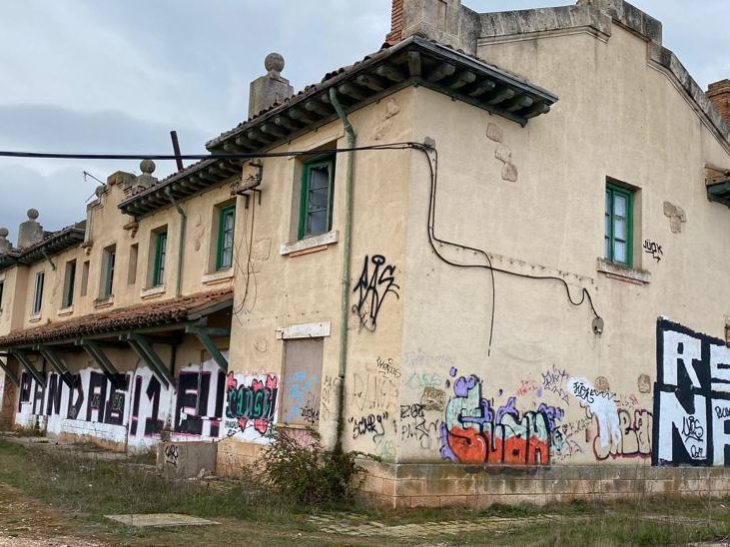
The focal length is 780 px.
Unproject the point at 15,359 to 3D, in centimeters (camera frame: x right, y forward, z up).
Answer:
(-1125, 2478, -278)

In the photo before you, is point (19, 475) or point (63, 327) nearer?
point (19, 475)

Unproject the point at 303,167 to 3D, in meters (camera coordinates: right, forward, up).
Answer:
(-0.99, 12.54, 1.69)

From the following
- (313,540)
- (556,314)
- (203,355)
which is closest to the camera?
(313,540)

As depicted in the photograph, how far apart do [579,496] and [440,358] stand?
10.6ft

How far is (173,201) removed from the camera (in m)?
16.5

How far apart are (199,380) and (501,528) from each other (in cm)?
750

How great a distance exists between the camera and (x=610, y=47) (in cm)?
1313

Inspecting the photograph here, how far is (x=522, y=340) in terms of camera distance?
11.1 m

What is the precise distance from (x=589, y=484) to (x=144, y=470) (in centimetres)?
692

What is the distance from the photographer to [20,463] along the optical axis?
14110 millimetres

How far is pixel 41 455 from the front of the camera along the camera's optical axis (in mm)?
15428

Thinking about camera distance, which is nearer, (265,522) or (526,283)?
(265,522)

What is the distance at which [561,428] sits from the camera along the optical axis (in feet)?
37.3

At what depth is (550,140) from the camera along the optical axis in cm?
1200

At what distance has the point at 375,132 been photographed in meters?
11.0

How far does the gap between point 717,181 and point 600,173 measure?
122 inches

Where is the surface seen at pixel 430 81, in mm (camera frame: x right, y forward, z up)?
(867, 10512, 2540)

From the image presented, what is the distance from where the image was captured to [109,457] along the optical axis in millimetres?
15373

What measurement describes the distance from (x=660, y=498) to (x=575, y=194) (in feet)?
16.4

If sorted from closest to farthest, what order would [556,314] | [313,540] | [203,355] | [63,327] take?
[313,540] < [556,314] < [203,355] < [63,327]

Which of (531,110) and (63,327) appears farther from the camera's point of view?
(63,327)

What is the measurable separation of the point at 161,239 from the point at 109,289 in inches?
120
